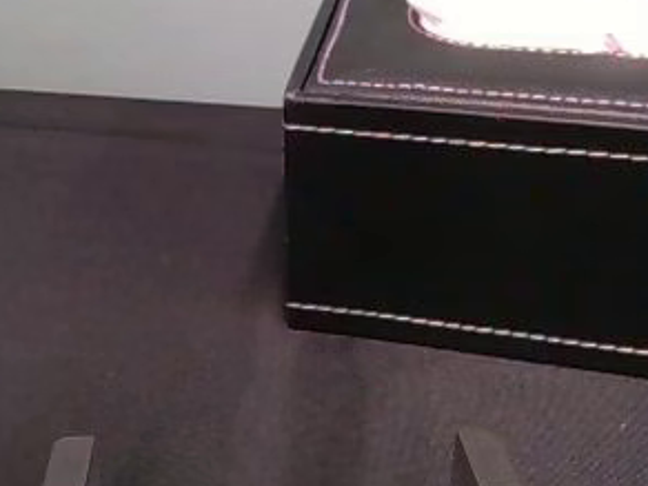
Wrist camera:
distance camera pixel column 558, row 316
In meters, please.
roughly 0.292 m
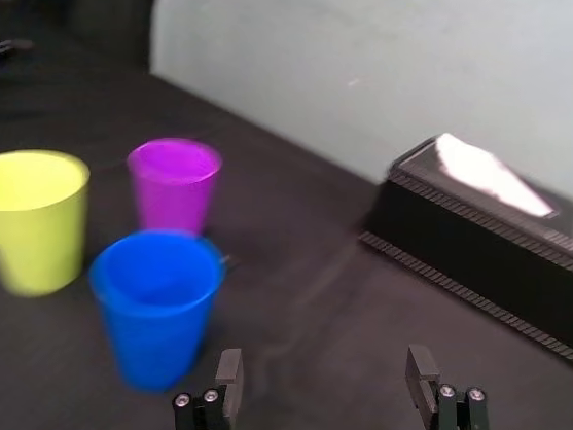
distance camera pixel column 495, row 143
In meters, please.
roughly 0.677 m
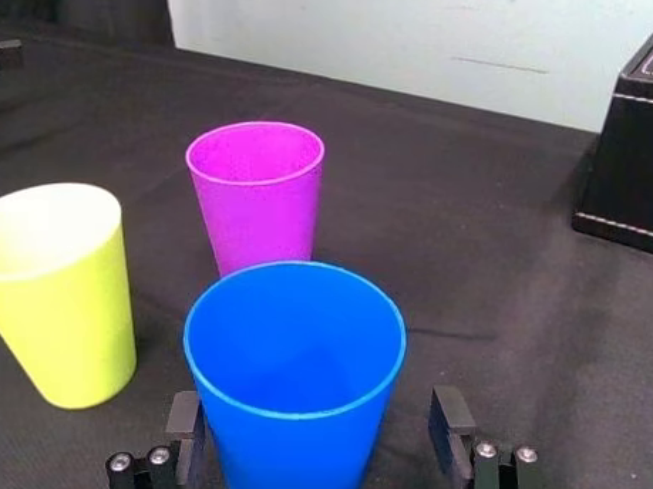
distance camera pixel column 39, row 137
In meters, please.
roughly 0.459 m
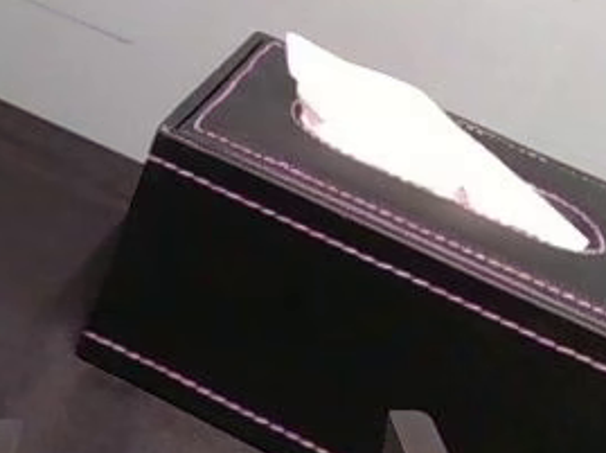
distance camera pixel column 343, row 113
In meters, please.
roughly 0.308 m
